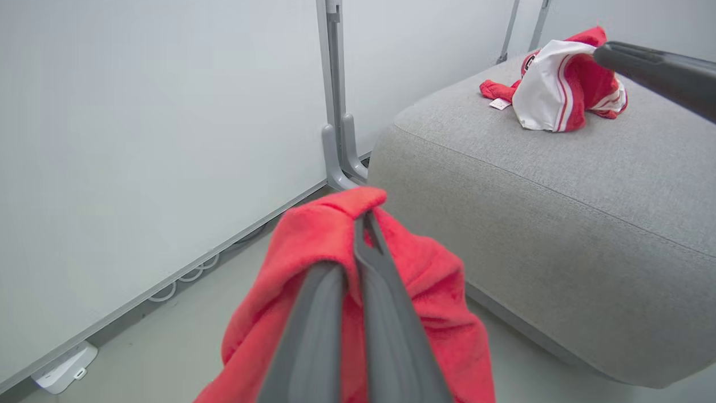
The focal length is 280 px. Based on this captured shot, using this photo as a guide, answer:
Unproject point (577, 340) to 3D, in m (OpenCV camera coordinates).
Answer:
(0.305, 0.194, 0.380)

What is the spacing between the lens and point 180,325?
0.583 metres

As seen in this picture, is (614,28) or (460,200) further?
(614,28)

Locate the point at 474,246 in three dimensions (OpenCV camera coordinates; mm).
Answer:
(186, 72, 446)

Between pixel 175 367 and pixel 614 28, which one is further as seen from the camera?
pixel 614 28

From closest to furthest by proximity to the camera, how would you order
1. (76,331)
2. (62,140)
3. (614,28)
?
1. (62,140)
2. (76,331)
3. (614,28)

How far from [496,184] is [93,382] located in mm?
788

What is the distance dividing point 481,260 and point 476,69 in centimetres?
109.7

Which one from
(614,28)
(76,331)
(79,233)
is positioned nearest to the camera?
(79,233)

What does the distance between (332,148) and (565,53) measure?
21.51 inches

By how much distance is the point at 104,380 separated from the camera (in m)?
0.501

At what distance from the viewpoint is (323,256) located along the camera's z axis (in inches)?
2.99

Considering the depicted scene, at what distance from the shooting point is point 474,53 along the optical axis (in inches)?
45.40

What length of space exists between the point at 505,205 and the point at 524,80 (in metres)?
0.184

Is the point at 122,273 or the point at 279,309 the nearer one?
the point at 279,309

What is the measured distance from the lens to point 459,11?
36.97 inches

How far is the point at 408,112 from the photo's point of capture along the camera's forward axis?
536 mm

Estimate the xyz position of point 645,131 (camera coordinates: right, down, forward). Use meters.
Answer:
(0.421, -0.102, 0.385)

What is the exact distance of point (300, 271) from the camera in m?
0.081

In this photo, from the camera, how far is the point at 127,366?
52.1 cm

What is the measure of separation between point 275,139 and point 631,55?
1.939 ft

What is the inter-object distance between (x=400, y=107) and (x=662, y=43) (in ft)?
3.170

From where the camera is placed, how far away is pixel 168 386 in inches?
19.48
